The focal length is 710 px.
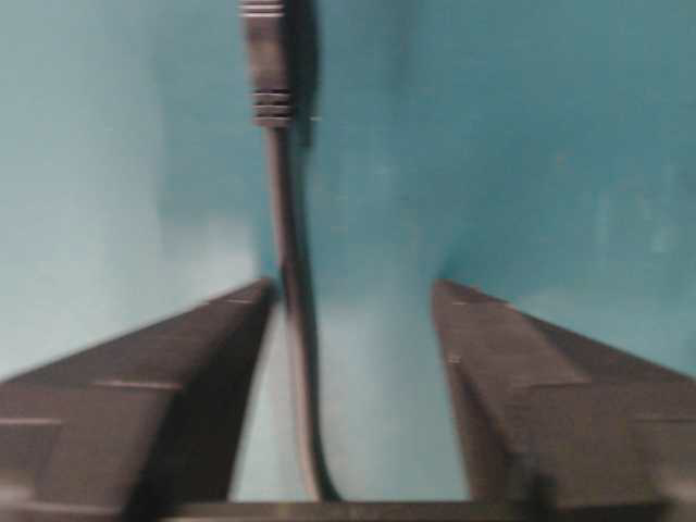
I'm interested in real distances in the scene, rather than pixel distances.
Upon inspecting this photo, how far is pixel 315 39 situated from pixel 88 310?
8.8 centimetres

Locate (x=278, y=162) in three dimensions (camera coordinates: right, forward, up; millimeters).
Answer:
(-14, 153, 23)

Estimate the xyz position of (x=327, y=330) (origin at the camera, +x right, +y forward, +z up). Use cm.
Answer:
(-0.4, 17.3, -1.4)

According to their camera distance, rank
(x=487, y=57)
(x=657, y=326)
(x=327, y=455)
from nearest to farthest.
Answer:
(x=487, y=57) < (x=657, y=326) < (x=327, y=455)

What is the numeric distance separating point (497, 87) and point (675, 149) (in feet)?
0.131

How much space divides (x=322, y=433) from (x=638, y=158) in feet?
0.335

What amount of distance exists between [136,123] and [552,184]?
0.302 ft

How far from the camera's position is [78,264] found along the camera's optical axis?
17.2cm

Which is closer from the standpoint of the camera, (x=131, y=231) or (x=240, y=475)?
(x=131, y=231)

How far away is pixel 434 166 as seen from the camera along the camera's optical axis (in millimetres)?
154

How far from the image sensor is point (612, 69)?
0.469 feet

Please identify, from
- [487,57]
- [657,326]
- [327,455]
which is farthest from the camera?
[327,455]

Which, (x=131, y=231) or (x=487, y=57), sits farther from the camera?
(x=131, y=231)

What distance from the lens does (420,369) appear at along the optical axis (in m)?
0.175

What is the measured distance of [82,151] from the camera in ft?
0.524

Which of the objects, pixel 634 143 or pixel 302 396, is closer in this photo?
pixel 634 143

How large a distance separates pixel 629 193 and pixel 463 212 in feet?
0.116

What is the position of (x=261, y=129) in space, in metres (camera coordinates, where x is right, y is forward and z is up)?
(-0.018, 0.154, 0.031)

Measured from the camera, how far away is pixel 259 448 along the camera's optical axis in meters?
0.190

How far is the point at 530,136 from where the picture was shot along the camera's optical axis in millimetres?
150

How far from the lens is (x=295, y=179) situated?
15.7 centimetres

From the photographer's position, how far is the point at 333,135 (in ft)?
0.503

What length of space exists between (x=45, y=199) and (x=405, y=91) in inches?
3.43
